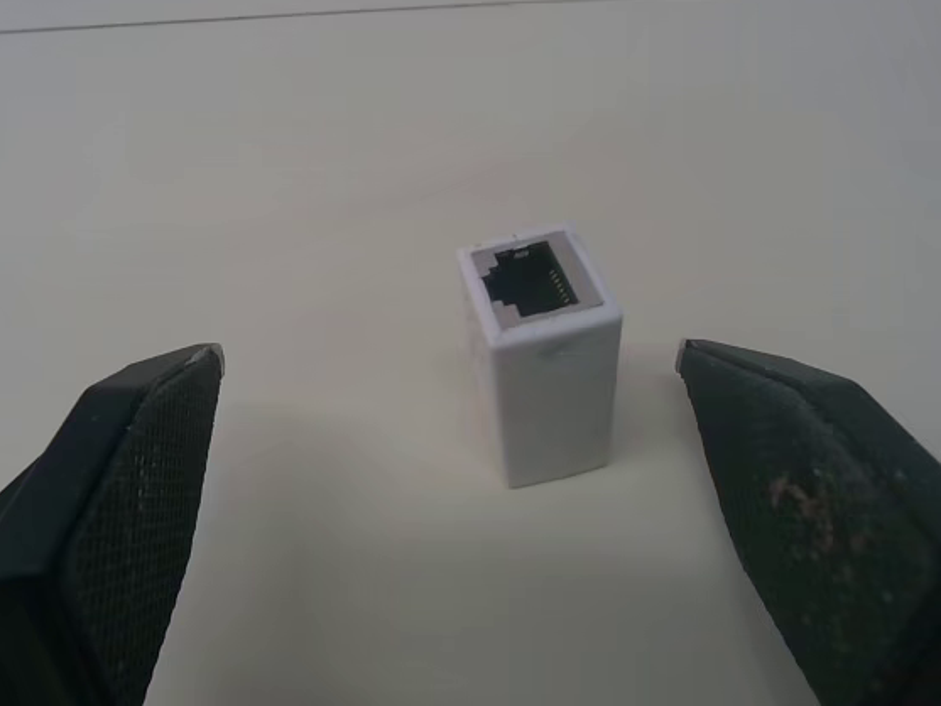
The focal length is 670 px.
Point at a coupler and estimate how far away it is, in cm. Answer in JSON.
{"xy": [541, 357], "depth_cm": 9.2}
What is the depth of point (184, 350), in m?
0.096
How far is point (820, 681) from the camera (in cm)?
6.6
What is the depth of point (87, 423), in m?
0.069
